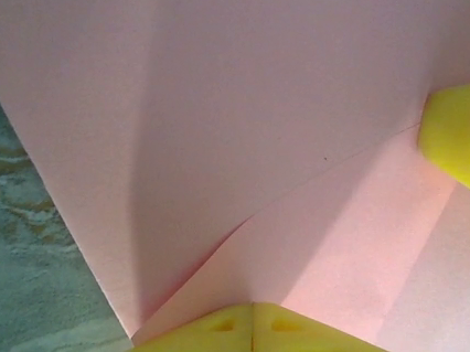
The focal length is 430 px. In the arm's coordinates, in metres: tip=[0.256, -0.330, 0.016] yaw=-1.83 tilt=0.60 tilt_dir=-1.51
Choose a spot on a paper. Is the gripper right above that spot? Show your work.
Paper: at (206, 67)
Where the gripper would land: (248, 327)
Gap right in the picture ≈ -0.009 m
Gap up in the picture ≈ 0.054 m
Picture right, in the arm's axes = (cos(yaw), sin(yaw)) = (cos(-1.83), sin(-1.83)) = (-0.256, -0.967)
Picture up, in the arm's axes = (-sin(yaw), cos(yaw)) = (0.967, -0.256)
Move = gap right × picture right + gap up × picture up = -0.009 × (-0.256, -0.967) + 0.054 × (0.967, -0.256) = (0.055, -0.005) m
Goal = tip + move = (0.256, -0.330) + (0.055, -0.005) = (0.311, -0.335) m
Length of the move = √(0.055² + (-0.005)²) = 0.055 m
Lined up (within 0.02 m)? 0.055 ≥ 0.02, so no
